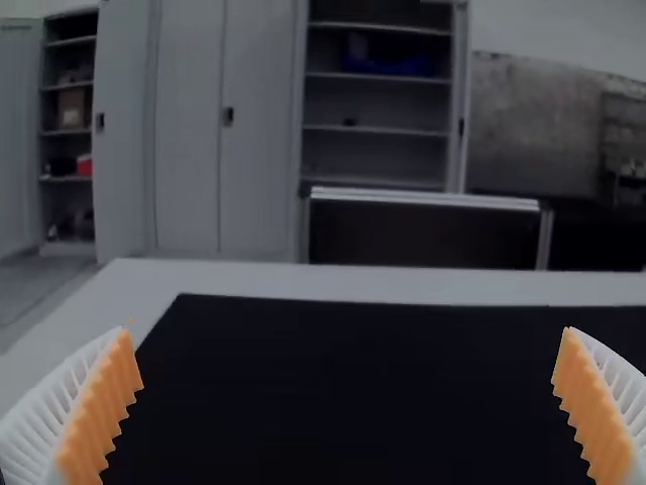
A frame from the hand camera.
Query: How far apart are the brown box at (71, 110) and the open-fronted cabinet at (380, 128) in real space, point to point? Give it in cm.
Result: A straight line from the brown box at (71, 110) to the open-fronted cabinet at (380, 128) would be 225.9 cm long.
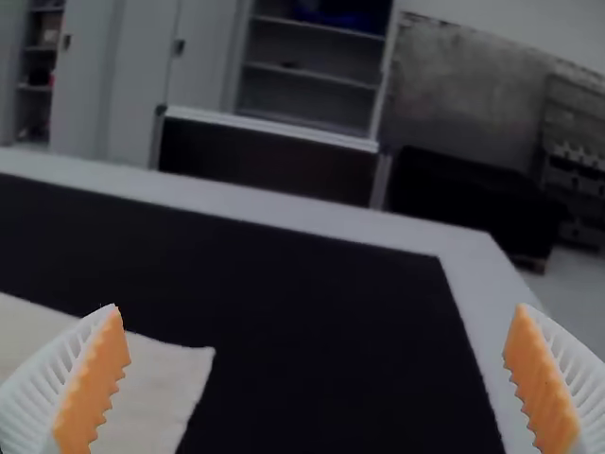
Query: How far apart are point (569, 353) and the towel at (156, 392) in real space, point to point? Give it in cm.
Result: A straight line from point (569, 353) to the towel at (156, 392) would be 40.2 cm long.
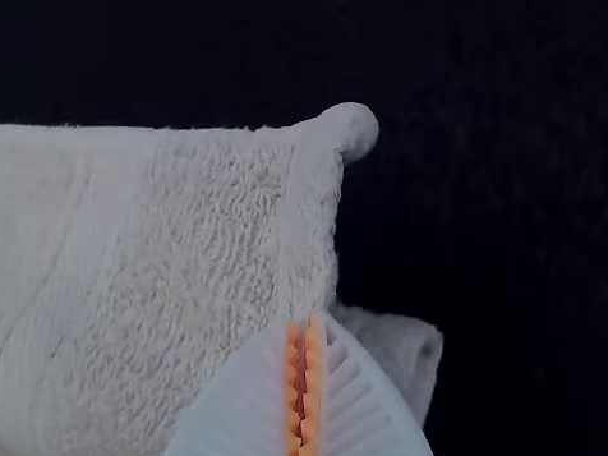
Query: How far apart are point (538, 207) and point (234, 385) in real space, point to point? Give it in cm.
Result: A straight line from point (538, 207) to point (234, 385) would be 9.5 cm long.
